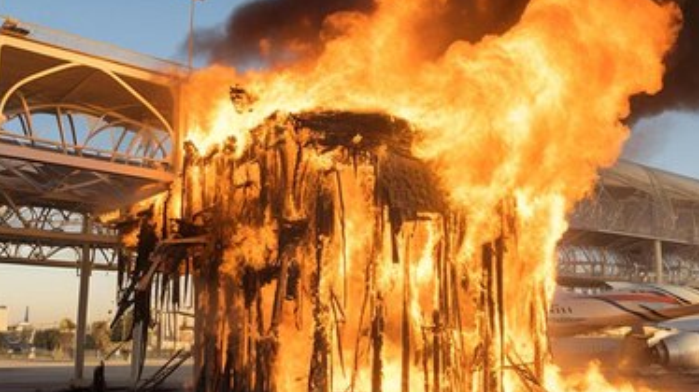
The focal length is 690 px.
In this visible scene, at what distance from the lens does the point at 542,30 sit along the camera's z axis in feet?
59.6

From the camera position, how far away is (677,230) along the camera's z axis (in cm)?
6369

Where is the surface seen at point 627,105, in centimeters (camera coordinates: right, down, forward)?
(784, -256, 1931)

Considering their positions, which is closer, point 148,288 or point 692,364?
point 148,288

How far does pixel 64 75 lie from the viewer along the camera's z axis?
20.8m

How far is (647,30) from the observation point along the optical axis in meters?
17.3

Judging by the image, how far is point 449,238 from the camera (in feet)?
63.2

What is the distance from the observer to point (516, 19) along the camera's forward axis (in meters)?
18.6

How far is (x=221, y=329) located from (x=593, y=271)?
2069 inches

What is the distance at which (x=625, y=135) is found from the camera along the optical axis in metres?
20.4

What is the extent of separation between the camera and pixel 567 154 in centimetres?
2031

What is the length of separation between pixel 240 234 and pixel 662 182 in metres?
52.1

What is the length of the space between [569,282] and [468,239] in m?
49.7

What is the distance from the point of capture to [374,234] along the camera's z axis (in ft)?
59.0

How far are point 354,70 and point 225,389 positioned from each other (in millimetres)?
10141

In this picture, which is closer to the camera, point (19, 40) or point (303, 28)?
point (19, 40)

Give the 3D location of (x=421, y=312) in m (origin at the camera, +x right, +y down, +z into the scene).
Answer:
(1.97, 3.18, 18.87)

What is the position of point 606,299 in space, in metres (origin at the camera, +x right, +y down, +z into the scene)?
(14.09, 5.67, 37.63)

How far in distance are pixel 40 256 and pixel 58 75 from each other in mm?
28656

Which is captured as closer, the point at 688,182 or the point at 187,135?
the point at 187,135

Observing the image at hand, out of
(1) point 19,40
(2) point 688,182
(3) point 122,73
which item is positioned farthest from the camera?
(2) point 688,182

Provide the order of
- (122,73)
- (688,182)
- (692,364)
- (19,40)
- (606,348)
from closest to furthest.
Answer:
1. (19,40)
2. (122,73)
3. (692,364)
4. (606,348)
5. (688,182)

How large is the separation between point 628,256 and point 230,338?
55787 millimetres
